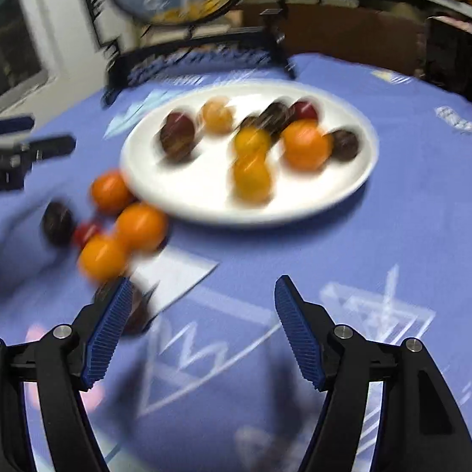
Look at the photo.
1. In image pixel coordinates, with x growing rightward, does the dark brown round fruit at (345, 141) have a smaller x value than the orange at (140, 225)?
no
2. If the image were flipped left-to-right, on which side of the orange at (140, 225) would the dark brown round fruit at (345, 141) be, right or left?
left
